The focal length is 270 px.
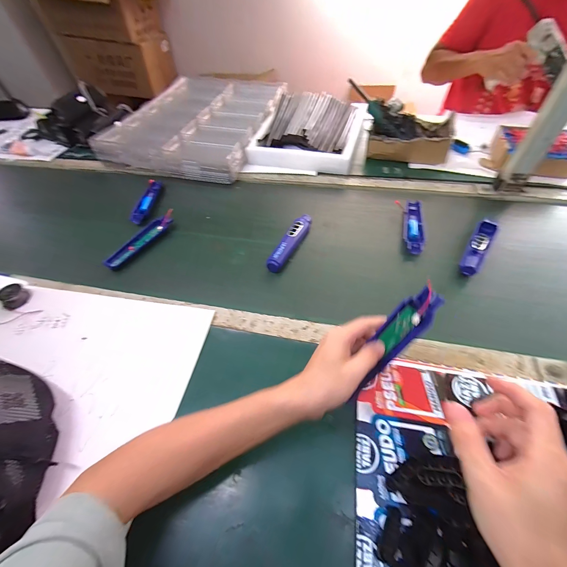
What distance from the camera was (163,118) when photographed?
0.969 metres

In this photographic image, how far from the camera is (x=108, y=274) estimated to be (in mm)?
577

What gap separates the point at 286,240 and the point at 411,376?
330 mm

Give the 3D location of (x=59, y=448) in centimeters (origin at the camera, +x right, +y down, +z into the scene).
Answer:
(-29.5, 21.8, 35.8)

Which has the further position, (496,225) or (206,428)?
(496,225)

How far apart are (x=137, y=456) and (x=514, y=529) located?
1.050ft

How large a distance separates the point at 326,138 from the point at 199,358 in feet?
2.231

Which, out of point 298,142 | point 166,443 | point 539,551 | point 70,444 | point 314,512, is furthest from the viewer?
point 298,142

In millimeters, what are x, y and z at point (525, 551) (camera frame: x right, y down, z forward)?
(166, 184, 186)

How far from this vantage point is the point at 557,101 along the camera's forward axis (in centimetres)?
49.3

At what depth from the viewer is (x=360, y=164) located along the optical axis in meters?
0.777

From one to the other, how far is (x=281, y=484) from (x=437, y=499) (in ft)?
0.572

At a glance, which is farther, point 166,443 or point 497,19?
point 497,19

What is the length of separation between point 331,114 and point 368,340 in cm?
78.5

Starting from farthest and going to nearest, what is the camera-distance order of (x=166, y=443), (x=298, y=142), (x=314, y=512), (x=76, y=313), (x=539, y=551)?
1. (x=298, y=142)
2. (x=76, y=313)
3. (x=314, y=512)
4. (x=166, y=443)
5. (x=539, y=551)

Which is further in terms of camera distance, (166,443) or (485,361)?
(485,361)

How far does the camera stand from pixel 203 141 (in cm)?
83.6

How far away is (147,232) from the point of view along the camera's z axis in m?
0.606

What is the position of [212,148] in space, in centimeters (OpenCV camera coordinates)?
(-22.0, -41.9, 84.3)

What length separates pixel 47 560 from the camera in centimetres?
21.1

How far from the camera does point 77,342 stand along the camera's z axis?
0.463 metres

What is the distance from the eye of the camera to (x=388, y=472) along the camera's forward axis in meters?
0.319

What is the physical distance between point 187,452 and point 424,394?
0.304 metres
